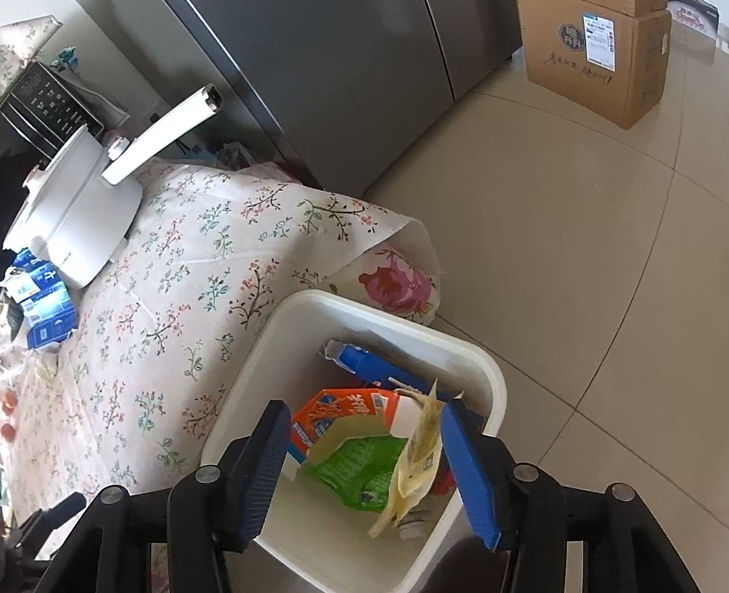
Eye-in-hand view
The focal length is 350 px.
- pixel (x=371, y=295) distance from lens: 0.359m
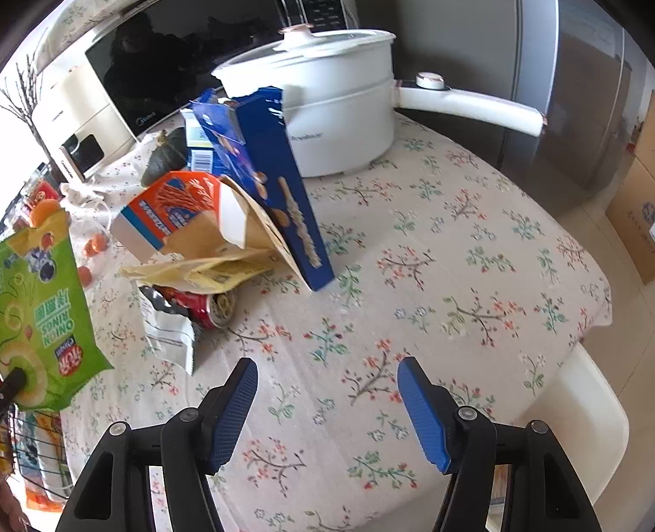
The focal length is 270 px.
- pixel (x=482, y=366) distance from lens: 0.177m
